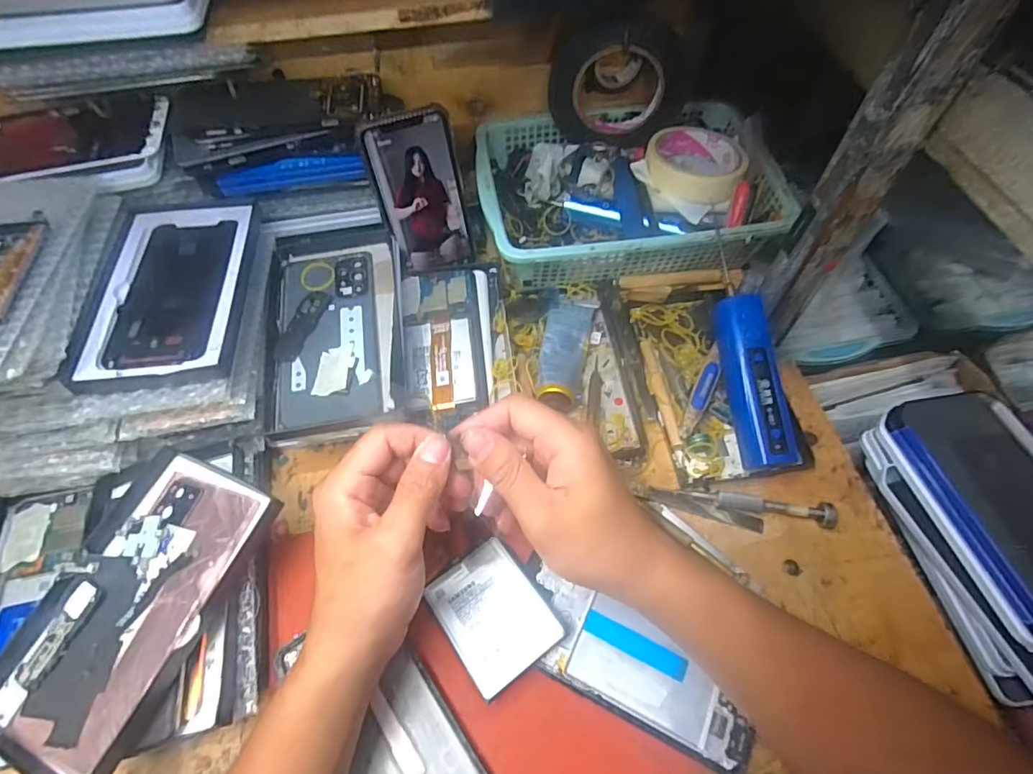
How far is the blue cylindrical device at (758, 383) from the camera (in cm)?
40.8
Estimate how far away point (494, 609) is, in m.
0.343
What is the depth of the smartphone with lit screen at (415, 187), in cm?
46.8
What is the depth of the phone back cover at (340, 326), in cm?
41.0
